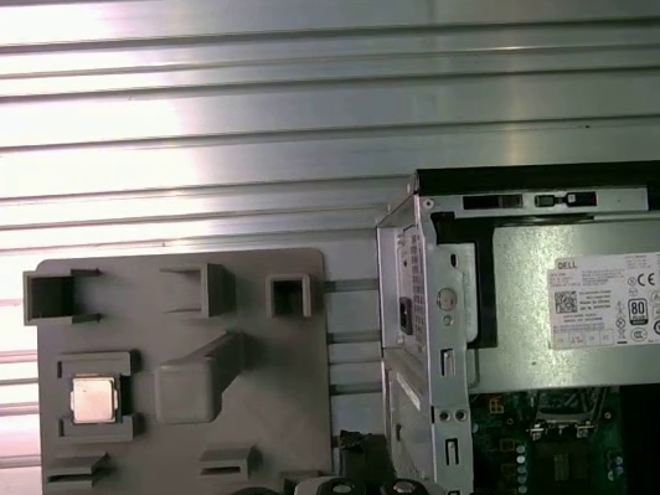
Depth estimate for pixel 414,57, please. (Unit: millimeters)
Answer:
395 mm.
What's the depth of pixel 491,134 in this frame, in millimeters?
Answer:
392 mm.
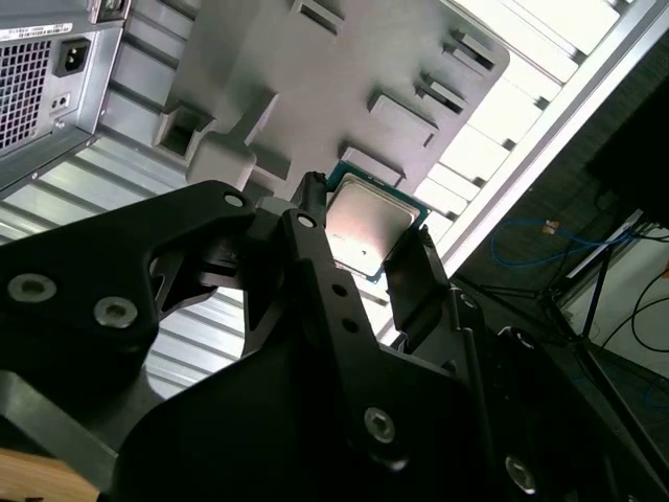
Depth estimate for pixel 627,341, please. (Unit: millimeters)
Answer:
1446 mm.
What's the depth of pixel 384,292 in this frame, in millimeters?
Answer:
440 mm.
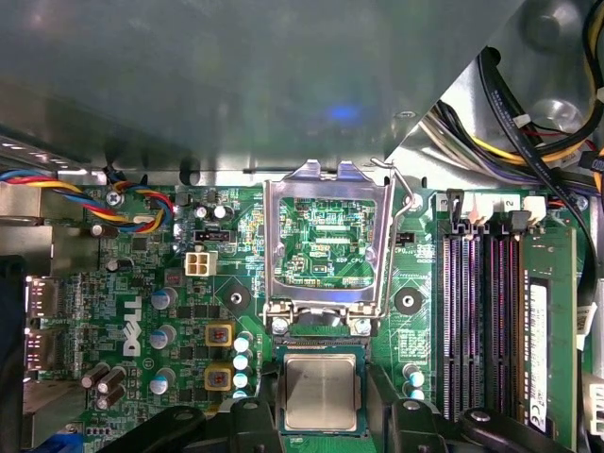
Depth estimate for pixel 92,380, please. (Unit: millimeters)
Answer:
154 mm.
What's the depth of pixel 335,208 in this frame, in millimeters?
Answer:
166 mm.
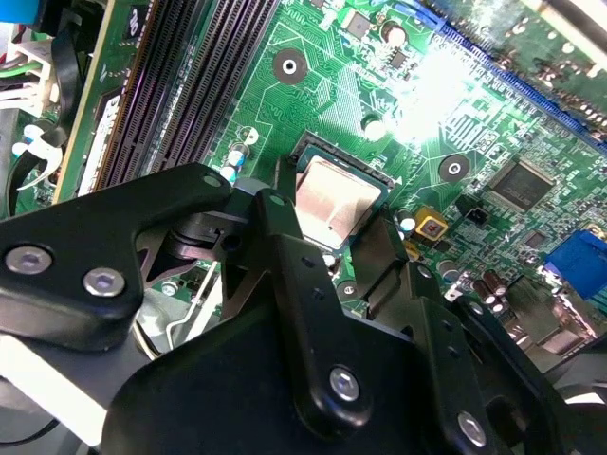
Depth estimate for pixel 172,113, please. (Unit: millimeters)
Answer:
135 mm.
What's the depth of pixel 193,172 in this frame, in millimeters?
Answer:
104 mm.
